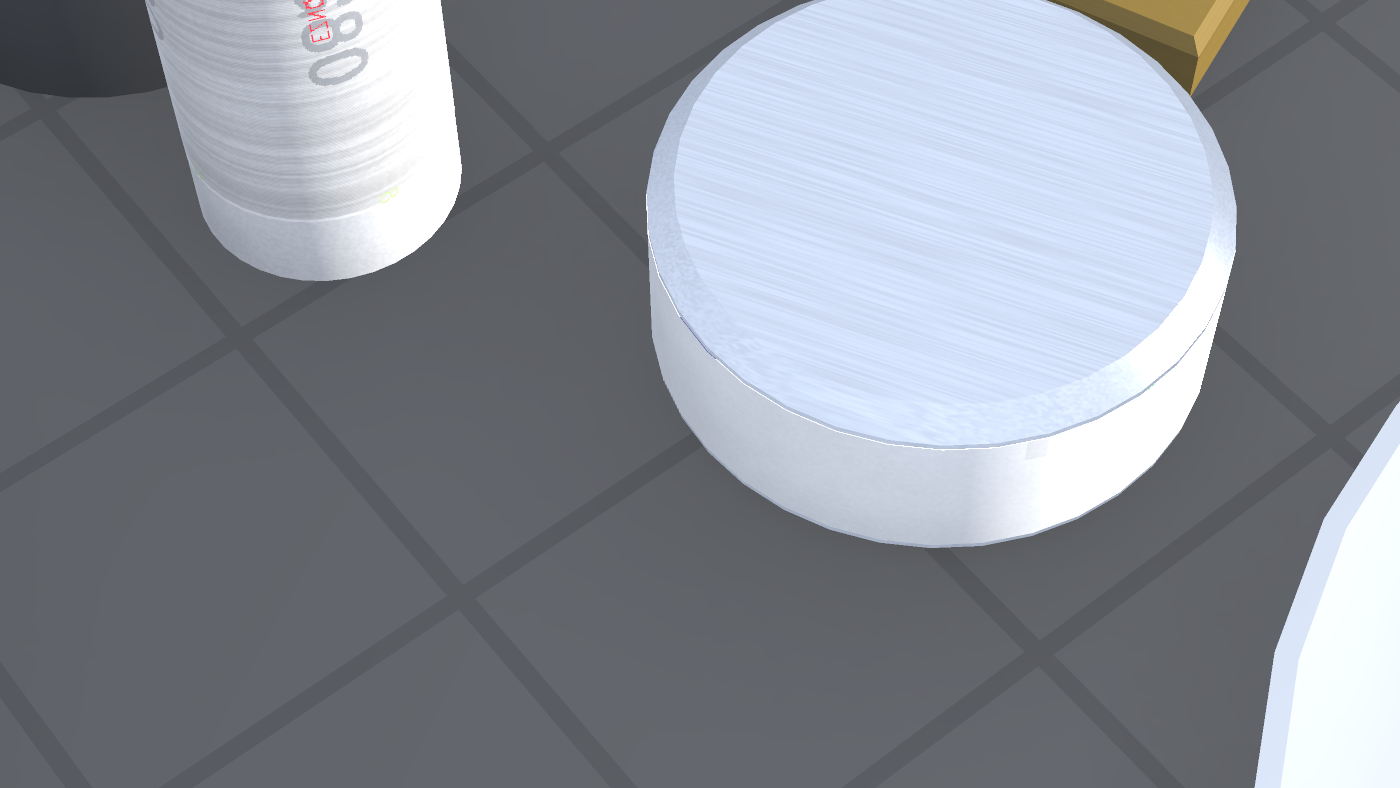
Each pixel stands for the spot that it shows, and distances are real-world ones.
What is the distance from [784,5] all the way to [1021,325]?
10.2 cm

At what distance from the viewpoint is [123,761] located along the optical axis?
371 mm

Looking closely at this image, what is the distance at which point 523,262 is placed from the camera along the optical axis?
41.9 cm

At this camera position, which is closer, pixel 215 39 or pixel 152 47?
pixel 215 39

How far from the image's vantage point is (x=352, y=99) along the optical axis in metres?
0.385

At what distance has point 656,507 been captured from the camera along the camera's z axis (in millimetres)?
394

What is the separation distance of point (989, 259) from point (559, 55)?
101mm

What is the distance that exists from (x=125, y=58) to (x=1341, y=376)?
199mm

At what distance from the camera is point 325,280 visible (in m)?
0.418

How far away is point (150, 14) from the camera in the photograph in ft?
1.261

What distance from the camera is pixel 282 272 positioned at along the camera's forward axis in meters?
0.417

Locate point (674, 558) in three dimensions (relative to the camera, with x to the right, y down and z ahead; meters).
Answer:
(-0.004, 0.024, 0.389)

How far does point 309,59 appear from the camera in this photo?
1.232ft

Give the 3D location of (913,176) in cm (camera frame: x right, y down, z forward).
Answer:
(3.1, -3.1, 38.4)

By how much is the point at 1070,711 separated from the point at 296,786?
108mm

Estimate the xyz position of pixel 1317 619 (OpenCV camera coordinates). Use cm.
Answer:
(7.7, 2.8, 33.2)

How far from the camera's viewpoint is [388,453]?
40.0 centimetres

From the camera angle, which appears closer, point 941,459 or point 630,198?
point 941,459

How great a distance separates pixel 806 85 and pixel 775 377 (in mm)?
51

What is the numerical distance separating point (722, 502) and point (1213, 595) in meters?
0.072

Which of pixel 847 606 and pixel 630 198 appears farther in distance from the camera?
pixel 630 198
